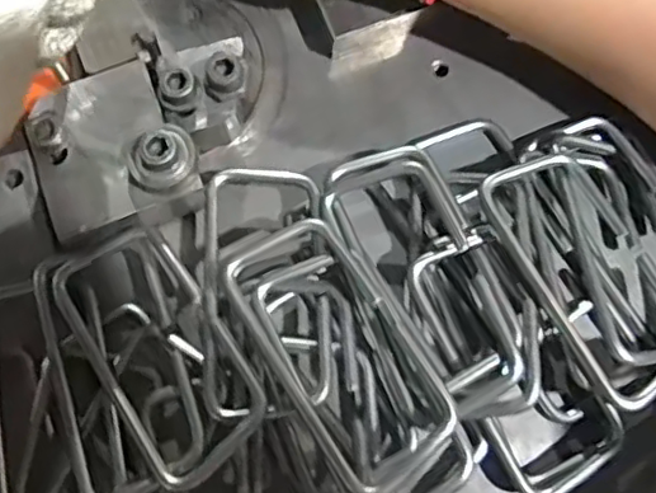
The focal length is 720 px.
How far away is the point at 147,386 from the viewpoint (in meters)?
0.32

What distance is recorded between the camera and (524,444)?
31.7cm

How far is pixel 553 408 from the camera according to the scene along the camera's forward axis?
0.32 m

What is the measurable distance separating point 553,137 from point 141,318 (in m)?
0.20

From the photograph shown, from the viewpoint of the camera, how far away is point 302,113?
1.159 ft

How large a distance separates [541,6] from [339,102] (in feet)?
0.35

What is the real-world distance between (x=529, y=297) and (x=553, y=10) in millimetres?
121

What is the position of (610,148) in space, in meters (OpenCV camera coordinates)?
(0.132, -0.047, 0.339)

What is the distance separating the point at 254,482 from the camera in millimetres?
297

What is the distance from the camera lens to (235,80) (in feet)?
1.02

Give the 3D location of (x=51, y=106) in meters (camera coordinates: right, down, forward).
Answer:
(-0.125, -0.064, 0.317)

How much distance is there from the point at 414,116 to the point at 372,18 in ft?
0.17

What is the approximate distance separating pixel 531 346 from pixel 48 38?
221 millimetres

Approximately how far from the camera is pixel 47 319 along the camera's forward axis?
0.31 metres

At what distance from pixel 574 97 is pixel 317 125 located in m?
0.13

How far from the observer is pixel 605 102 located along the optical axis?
1.110 feet

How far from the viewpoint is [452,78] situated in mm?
358

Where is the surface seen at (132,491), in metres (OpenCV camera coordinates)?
(-0.074, 0.090, 0.286)
